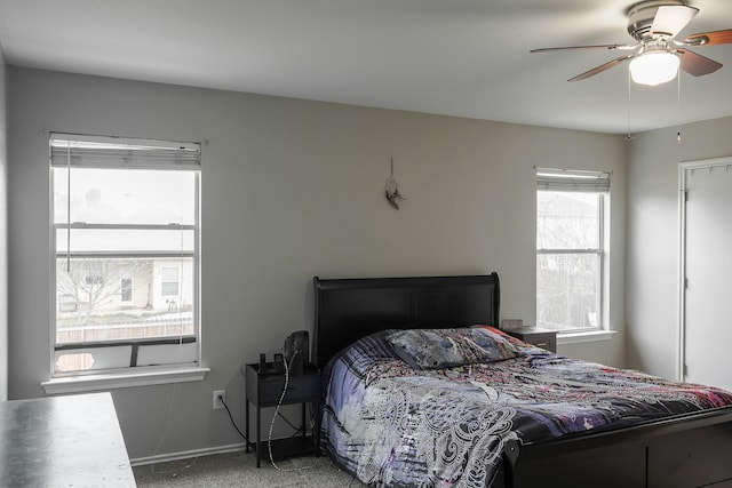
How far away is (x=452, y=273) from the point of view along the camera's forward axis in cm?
466

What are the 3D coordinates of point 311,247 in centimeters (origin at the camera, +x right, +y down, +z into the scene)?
(-38, 2, 412)

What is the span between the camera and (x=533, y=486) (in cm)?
231

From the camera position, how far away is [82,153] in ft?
11.6

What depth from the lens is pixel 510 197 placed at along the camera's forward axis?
16.1ft

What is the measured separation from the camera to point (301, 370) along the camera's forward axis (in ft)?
12.2

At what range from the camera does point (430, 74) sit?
136 inches

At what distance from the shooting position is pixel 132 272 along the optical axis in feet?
12.2

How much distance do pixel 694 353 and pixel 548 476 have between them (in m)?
3.24

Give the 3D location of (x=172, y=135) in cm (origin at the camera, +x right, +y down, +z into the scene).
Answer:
(-122, -68, 372)

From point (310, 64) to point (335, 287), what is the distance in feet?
4.98

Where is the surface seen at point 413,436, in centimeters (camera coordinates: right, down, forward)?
(23, 94, 288)

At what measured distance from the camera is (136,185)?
3699 mm

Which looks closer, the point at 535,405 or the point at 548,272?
the point at 535,405

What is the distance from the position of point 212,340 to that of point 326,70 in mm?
1840

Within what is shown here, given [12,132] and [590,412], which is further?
[12,132]

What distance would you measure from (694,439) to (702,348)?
8.12 ft

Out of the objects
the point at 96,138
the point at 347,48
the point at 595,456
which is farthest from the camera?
the point at 96,138

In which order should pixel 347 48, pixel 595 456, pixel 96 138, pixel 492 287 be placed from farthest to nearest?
pixel 492 287 → pixel 96 138 → pixel 347 48 → pixel 595 456

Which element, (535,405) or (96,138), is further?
(96,138)

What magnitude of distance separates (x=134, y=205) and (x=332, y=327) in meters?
1.51

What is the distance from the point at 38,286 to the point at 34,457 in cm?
206

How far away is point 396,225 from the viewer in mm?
4438
